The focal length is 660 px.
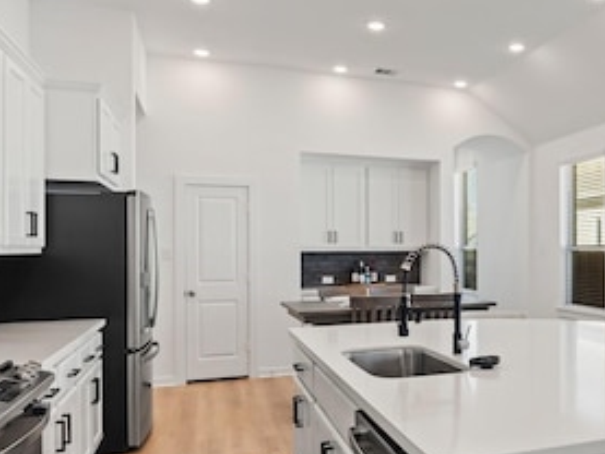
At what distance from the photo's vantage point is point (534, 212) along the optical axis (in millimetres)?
7558

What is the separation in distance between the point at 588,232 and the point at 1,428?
600 centimetres

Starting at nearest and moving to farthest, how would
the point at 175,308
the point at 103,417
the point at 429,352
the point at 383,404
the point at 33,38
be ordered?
the point at 383,404, the point at 429,352, the point at 103,417, the point at 33,38, the point at 175,308

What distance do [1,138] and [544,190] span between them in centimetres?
559

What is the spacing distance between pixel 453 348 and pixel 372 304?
1875 millimetres

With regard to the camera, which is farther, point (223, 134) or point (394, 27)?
point (223, 134)

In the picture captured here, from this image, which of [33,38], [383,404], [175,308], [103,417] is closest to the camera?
[383,404]

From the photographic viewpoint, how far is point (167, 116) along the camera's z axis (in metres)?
6.88

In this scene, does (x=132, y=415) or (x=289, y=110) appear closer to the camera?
(x=132, y=415)

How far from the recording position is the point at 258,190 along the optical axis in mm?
7003

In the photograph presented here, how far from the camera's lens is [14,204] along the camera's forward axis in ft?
12.4

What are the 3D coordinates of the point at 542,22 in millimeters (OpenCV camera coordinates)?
(1953, -1671, 5145)

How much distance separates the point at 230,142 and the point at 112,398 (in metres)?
3.14

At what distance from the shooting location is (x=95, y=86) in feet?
14.9

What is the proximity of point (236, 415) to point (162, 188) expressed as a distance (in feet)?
8.09

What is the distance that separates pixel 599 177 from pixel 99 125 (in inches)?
184

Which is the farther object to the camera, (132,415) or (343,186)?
(343,186)

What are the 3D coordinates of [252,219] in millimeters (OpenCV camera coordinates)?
(-441, -68, 6952)

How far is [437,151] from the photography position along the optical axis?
24.4ft

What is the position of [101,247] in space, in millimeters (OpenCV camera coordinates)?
(-1180, 138, 4510)

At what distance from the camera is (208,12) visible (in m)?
5.48

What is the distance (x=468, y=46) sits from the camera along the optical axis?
5.91m

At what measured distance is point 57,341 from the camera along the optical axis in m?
3.56
